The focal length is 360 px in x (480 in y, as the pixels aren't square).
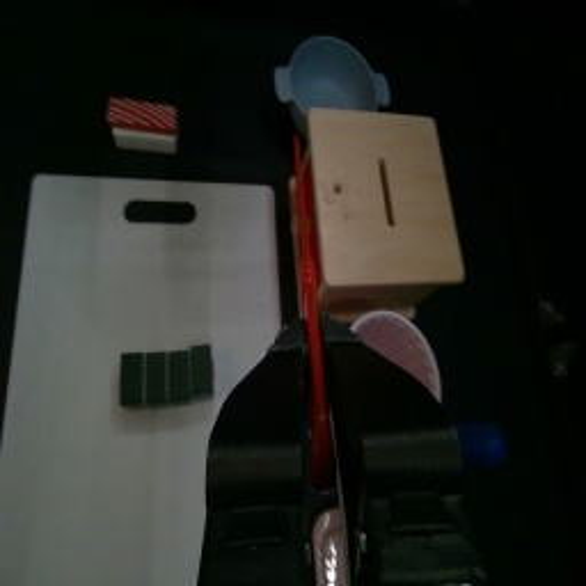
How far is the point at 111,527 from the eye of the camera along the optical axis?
1.107 feet

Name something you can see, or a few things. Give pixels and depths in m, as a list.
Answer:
- white cutting board (92, 321): 0.376 m
- pale wooden box (387, 207): 0.375 m
- blue-grey bowl (333, 69): 0.487 m
- striped toy (143, 113): 0.411 m
- sushi roll (165, 376): 0.355 m

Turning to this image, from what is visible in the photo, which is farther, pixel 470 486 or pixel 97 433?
pixel 470 486

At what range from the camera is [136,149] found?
43.0cm

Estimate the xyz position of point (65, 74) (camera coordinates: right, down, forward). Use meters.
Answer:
(-0.280, -0.200, 0.432)

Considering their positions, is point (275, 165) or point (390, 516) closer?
point (390, 516)

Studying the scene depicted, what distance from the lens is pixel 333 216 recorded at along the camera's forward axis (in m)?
0.350

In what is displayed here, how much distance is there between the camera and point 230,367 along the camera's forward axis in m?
0.398

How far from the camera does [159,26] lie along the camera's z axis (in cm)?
47.7

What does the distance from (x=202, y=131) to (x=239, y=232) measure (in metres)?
0.113

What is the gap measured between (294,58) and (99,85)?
0.796 feet

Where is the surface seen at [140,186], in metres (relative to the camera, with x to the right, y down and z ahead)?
(-0.183, -0.095, 0.421)

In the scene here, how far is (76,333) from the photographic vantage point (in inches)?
14.55

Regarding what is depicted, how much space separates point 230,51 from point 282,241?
222 millimetres

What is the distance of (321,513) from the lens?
15.18 inches

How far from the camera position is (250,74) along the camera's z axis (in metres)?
0.493

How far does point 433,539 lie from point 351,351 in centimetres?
4.5

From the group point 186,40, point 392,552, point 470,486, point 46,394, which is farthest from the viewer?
point 186,40
